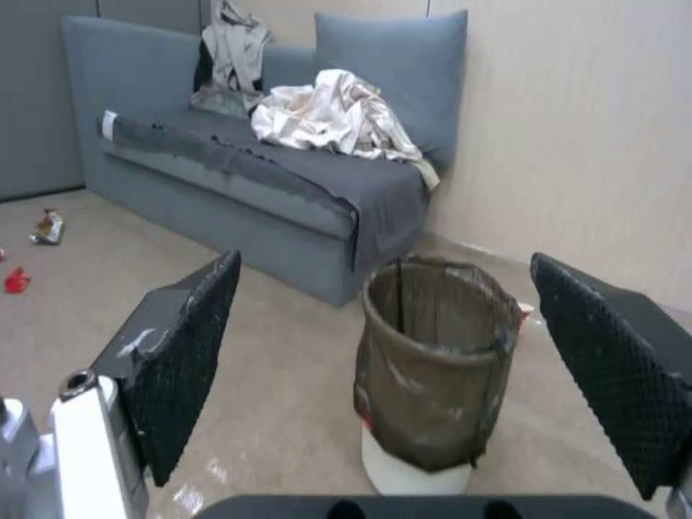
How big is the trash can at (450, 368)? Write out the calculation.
Actual span ≈ 22.7 cm
Edge pixels: (357, 360), (507, 374)
Apparent span = √((507 - 357)² + (374 - 360)²) = 151 px
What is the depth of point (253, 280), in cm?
110.3
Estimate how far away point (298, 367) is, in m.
0.802
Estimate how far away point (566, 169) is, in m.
1.328
